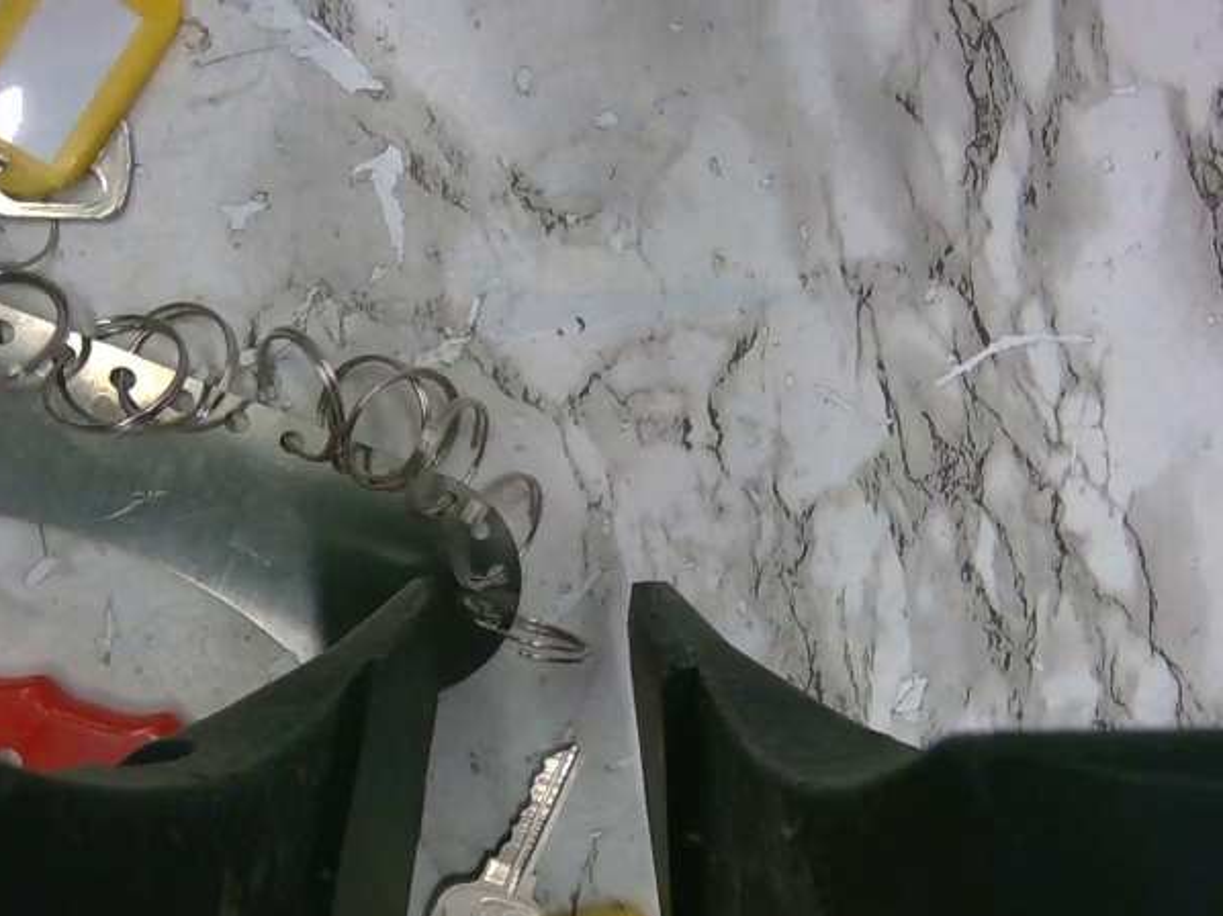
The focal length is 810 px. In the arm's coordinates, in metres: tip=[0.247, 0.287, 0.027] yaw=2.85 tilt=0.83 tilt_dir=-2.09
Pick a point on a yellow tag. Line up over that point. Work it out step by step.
Yellow tag: pixel (52, 72)
Going straight down, the gripper lands at: (522, 581)
Error right in the picture ~ -0.078 m
Error up in the picture ~ 0.090 m
Picture right, in the arm's axes = (cos(yaw), sin(yaw)) = (cos(2.85), sin(2.85)) = (-0.958, 0.287)
Picture up, in the arm's axes = (-sin(yaw), cos(yaw)) = (-0.287, -0.958)
Move = error right * picture right + error up * picture up = -0.078 * (-0.958, 0.287) + 0.090 * (-0.287, -0.958) = (0.049, -0.109) m
Target = tip + move = (0.247, 0.287) + (0.049, -0.109) = (0.296, 0.178) m
Length of the move = sqrt(0.049**2 + (-0.109)**2) = 0.120 m
Lined up to begin with (within 0.02 m)? 0.120 >= 0.02, so no
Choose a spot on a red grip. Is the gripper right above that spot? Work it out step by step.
Red grip: pixel (3, 716)
Going straight down, the gripper lands at: (522, 581)
Error right in the picture ~ -0.092 m
Error up in the picture ~ -0.019 m
Picture right, in the arm's axes = (cos(yaw), sin(yaw)) = (cos(2.85), sin(2.85)) = (-0.958, 0.287)
Picture up, in the arm's axes = (-sin(yaw), cos(yaw)) = (-0.287, -0.958)
Move = error right * picture right + error up * picture up = -0.092 * (-0.958, 0.287) + (-0.019) * (-0.287, -0.958) = (0.094, -0.008) m
Target = tip + move = (0.247, 0.287) + (0.094, -0.008) = (0.341, 0.279) m
Length of the move = sqrt(0.094**2 + (-0.008)**2) = 0.094 m
Lined up (within 0.02 m)? 0.094 >= 0.02, so no
